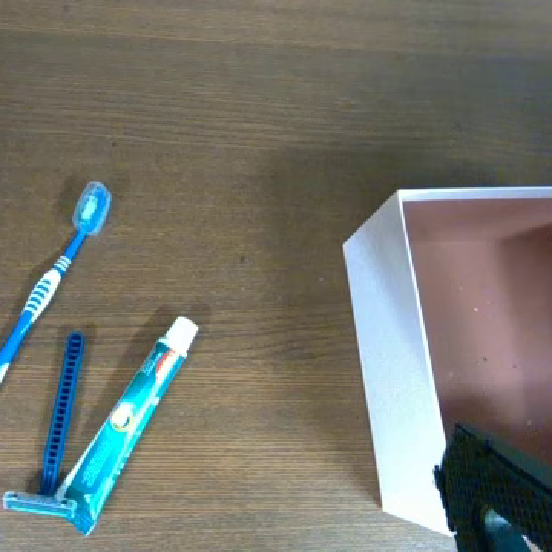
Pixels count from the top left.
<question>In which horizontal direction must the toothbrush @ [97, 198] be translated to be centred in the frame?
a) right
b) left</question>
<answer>a</answer>
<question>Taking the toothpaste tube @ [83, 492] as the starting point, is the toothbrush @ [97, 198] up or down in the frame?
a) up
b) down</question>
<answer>a</answer>
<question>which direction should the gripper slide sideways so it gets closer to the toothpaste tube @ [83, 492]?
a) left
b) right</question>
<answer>a</answer>
